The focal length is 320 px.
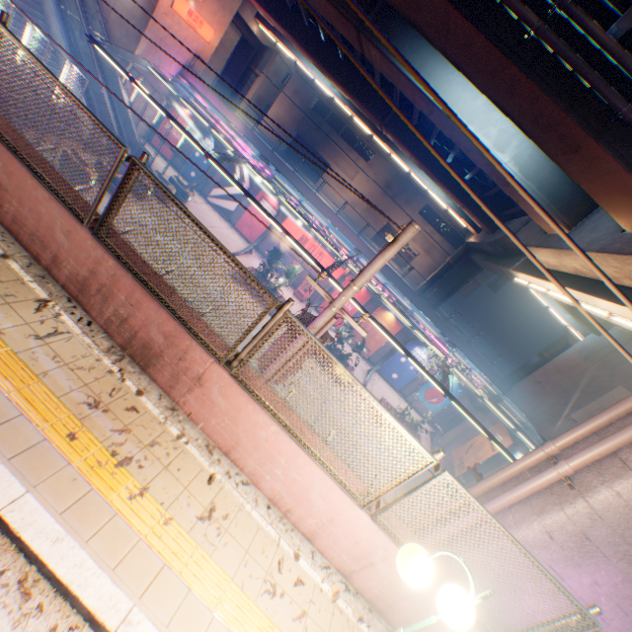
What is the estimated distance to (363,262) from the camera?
760 inches

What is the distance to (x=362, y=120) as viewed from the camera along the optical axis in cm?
2783

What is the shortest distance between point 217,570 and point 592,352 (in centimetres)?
2690

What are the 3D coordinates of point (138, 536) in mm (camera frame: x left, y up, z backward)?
(1755, -2185, -3129)

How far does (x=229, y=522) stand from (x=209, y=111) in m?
22.4

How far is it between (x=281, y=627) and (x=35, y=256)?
18.6 ft

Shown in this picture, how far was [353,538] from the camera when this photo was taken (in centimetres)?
414

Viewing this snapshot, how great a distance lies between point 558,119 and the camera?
24.1ft

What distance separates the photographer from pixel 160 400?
170 inches

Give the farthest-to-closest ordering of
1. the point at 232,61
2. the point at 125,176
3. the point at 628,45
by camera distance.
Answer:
1. the point at 232,61
2. the point at 628,45
3. the point at 125,176

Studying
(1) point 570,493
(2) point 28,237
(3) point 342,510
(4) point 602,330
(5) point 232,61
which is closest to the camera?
(4) point 602,330

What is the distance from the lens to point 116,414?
3.80 m

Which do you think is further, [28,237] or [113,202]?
[28,237]

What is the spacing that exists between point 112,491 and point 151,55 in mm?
31210

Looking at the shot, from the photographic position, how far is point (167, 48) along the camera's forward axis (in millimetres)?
24156

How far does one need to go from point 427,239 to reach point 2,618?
46751mm

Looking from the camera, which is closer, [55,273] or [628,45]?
[55,273]

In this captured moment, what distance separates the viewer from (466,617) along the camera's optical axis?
7.82 ft

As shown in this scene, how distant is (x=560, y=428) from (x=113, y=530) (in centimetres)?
2319

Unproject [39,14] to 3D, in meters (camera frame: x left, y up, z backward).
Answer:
(16.38, 17.84, -18.69)

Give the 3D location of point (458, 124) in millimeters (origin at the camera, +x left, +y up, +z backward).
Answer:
(-998, 1337, -2211)

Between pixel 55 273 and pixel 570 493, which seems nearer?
pixel 55 273

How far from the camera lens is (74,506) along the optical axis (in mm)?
2959
